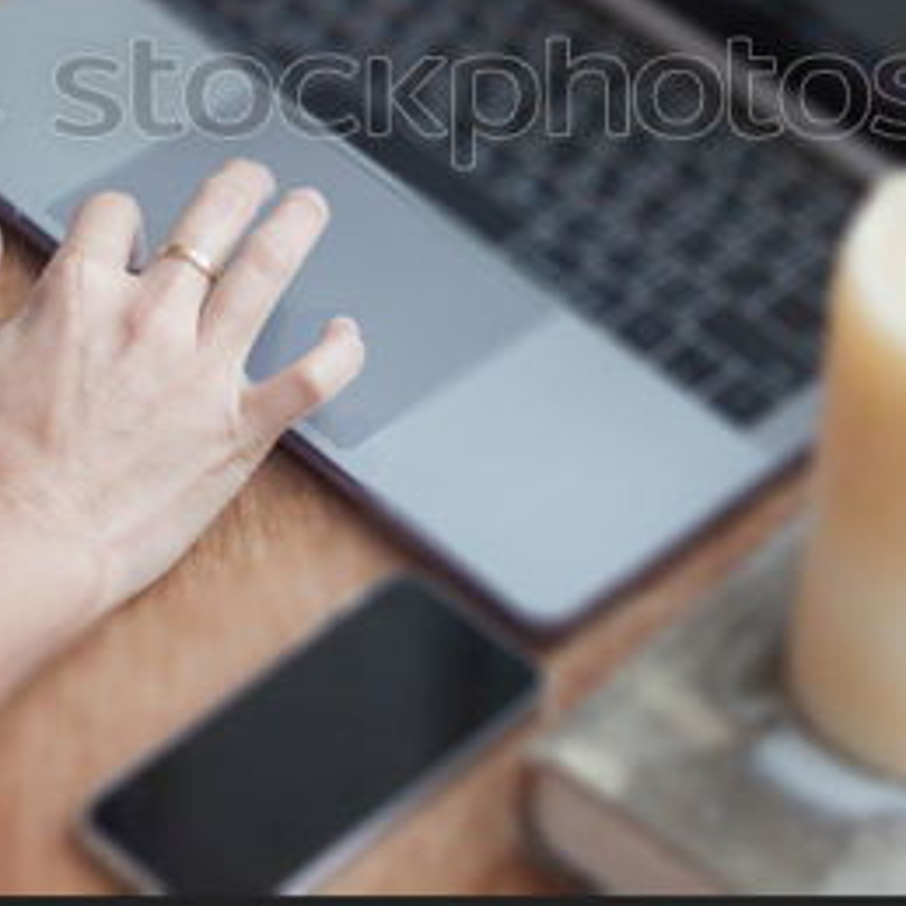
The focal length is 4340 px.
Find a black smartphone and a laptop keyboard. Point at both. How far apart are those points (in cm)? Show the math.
Black smartphone: pixel (316, 750), depth ≈ 122.2 cm
Laptop keyboard: pixel (529, 194), depth ≈ 131.2 cm
Difference across the image ≈ 16.7 cm
Depth difference = 131.2 - 122.2 = 9.0 cm
Total distance = √(difference across the image² + depth difference²) = √(16.7² + 9.0²) = 19.0 cm
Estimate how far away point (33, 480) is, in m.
1.001
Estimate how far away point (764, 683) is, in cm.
124.3
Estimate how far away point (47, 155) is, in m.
1.025
